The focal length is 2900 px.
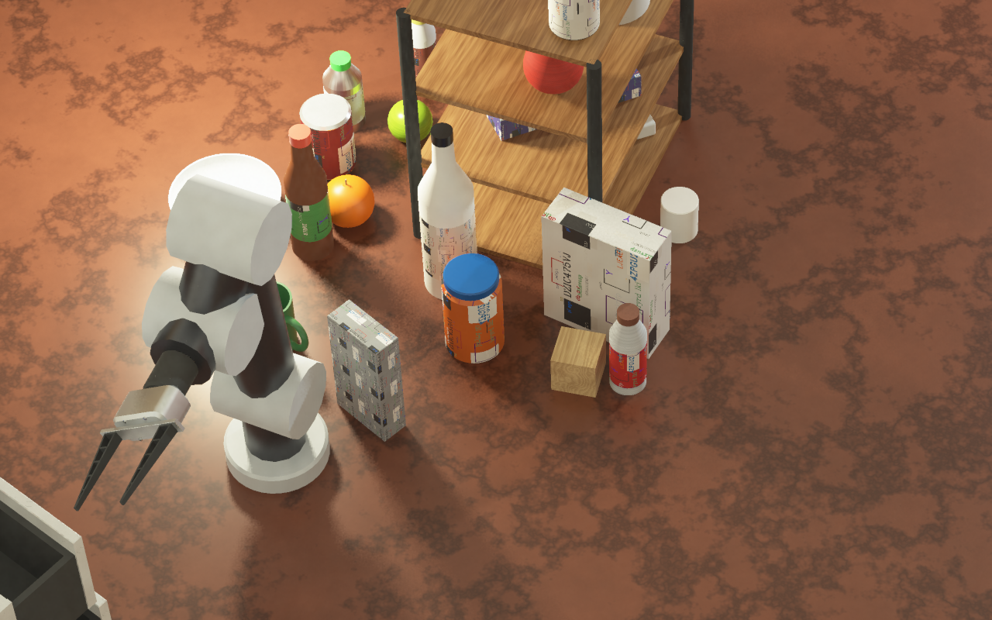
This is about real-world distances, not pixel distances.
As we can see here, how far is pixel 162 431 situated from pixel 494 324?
0.640m

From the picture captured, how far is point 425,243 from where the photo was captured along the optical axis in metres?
3.980

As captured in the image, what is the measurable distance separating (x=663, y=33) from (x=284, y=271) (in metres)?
0.718

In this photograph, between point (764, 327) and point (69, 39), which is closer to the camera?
point (764, 327)

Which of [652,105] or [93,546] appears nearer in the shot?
[93,546]

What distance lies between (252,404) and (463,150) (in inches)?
20.73

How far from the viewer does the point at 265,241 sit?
3457mm

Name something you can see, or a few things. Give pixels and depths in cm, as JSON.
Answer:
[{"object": "jar", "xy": [473, 308], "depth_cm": 387.6}]

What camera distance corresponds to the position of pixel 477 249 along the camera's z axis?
161.49 inches

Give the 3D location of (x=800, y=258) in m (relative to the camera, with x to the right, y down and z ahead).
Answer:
(0.427, -0.072, 4.075)

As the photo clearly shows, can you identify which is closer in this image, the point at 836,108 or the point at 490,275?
the point at 490,275

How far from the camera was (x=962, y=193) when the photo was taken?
4146 millimetres

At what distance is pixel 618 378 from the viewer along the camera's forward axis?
12.809ft

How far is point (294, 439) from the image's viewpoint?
375.4 cm

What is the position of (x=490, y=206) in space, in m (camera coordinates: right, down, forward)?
(-0.007, -0.148, 4.146)

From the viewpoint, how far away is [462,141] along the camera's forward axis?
403.6 centimetres

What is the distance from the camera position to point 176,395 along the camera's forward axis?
135.89 inches

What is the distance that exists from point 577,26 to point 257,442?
2.243 feet
